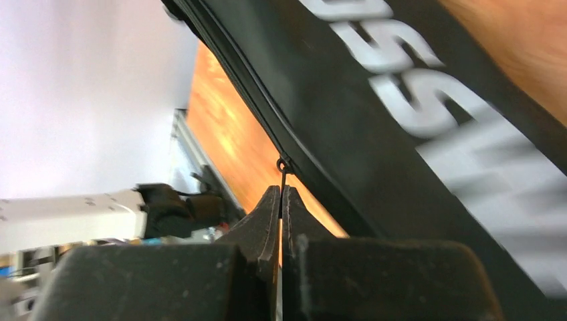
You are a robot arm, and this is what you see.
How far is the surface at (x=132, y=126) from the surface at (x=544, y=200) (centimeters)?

Around 72.6 centimeters, point to point.

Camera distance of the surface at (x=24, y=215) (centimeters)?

Maybe 33.9 centimeters.

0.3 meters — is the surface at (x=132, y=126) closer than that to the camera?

Nope

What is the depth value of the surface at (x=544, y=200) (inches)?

It's 6.6 inches away.

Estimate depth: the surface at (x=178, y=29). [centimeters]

60.2 centimeters or so.

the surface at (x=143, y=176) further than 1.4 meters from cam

Nope

